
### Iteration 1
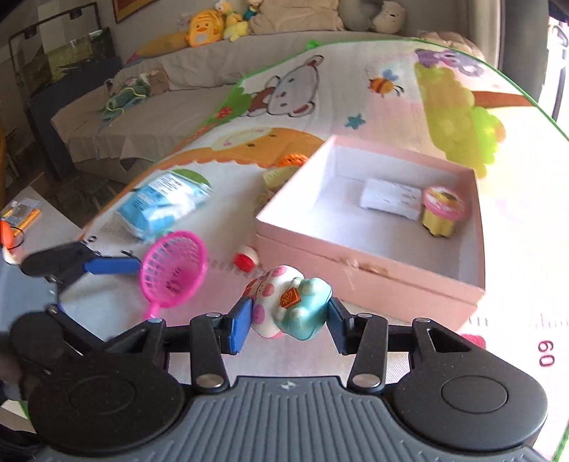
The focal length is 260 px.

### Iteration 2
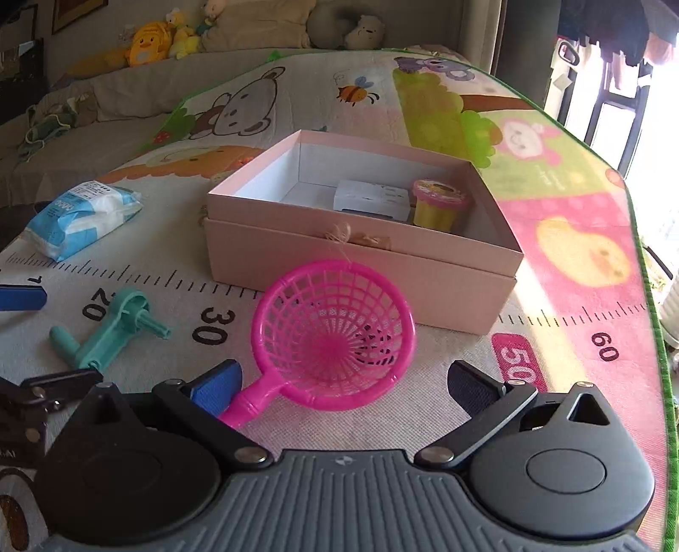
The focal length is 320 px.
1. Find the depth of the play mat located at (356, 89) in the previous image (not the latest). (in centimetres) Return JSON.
{"estimate_cm": 51.0}
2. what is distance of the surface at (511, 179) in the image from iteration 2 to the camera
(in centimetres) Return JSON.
{"estimate_cm": 38.5}
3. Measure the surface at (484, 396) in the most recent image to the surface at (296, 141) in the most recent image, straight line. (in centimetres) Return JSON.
{"estimate_cm": 31.6}
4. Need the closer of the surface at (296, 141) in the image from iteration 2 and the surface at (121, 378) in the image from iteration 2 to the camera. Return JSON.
{"estimate": "surface at (121, 378) in the image from iteration 2"}
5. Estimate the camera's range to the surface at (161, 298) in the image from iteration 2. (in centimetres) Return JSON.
{"estimate_cm": 20.0}
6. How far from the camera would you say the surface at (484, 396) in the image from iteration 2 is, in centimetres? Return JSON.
{"estimate_cm": 9.5}
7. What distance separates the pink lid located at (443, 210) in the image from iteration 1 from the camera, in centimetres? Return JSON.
{"estimate_cm": 25.3}
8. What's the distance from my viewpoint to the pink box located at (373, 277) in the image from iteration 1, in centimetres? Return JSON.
{"estimate_cm": 19.7}
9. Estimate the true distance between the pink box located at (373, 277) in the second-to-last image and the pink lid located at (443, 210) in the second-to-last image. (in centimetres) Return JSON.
{"estimate_cm": 13.3}
